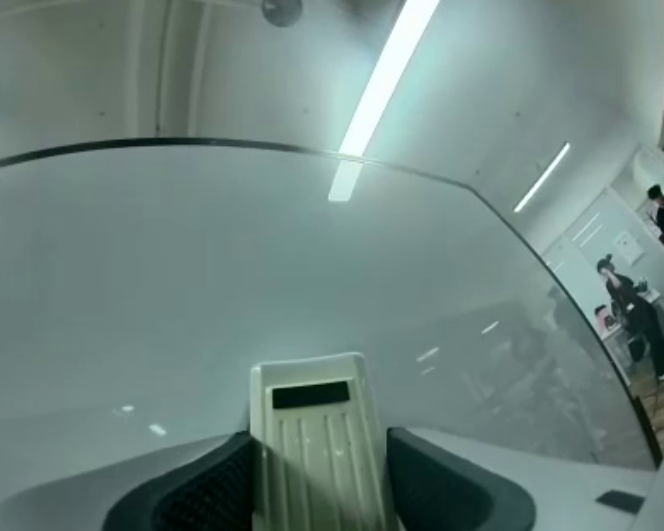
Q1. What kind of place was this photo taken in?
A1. It was taken indoors, in a room with pale walls and a light-coloured ceiling.

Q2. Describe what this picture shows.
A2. A pale ribbed gripper part between two dark pads is in front of a large, smooth whitish surface with a dark edge, with strip lights above and people in the background on the right.

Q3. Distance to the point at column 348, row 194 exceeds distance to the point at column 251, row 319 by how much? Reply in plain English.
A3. The depth gap between the point at column 251, row 319 and the farther point at column 348, row 194 is 15.9 cm.

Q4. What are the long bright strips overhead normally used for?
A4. They are lights, used to light up the room.

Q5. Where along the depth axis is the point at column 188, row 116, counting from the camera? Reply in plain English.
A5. Judging by eye, the point at column 188, row 116 is 159.1 cm from the camera.

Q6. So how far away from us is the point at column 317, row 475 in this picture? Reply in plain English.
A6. The photo places the point at column 317, row 475 at a depth of 6.9 cm.

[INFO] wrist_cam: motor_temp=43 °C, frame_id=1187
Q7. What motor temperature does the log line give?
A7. The log line gives a motor temperature of 43 °C.

